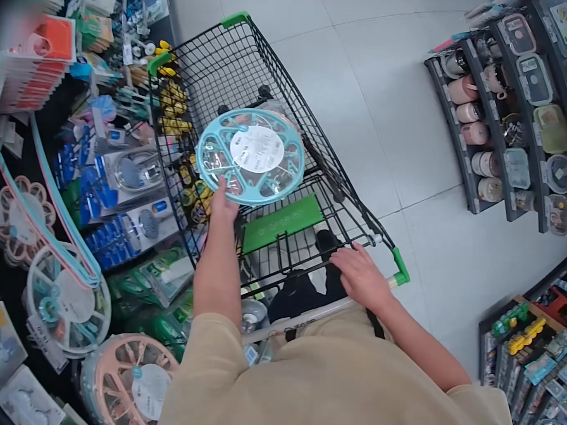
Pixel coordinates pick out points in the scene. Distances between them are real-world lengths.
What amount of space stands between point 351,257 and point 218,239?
28.8cm

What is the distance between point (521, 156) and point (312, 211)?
3.362 feet

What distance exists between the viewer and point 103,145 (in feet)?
2.49

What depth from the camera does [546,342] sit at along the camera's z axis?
0.91 m

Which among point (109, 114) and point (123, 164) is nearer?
point (123, 164)

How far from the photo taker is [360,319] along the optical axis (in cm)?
56.9

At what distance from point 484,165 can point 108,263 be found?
5.890ft

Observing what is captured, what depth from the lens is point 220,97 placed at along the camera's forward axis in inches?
36.01

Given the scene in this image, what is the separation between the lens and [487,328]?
1.45 m

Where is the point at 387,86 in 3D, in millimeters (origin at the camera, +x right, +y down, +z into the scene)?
(579, -738, 1249)

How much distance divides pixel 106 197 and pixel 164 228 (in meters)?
0.24

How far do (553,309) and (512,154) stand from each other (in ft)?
5.53

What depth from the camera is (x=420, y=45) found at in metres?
1.14

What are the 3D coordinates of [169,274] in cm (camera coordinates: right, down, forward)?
(-40.4, 21.4, 80.9)

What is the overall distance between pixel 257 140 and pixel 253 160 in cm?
7.0

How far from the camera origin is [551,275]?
4.721ft

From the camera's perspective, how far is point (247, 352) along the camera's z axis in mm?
995

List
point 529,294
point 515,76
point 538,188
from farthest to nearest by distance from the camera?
1. point 529,294
2. point 538,188
3. point 515,76

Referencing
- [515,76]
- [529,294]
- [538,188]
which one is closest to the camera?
[515,76]

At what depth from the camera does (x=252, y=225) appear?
864 mm

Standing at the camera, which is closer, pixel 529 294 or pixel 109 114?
pixel 109 114

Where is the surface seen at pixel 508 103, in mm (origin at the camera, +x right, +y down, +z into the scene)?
(1155, -585, 843)
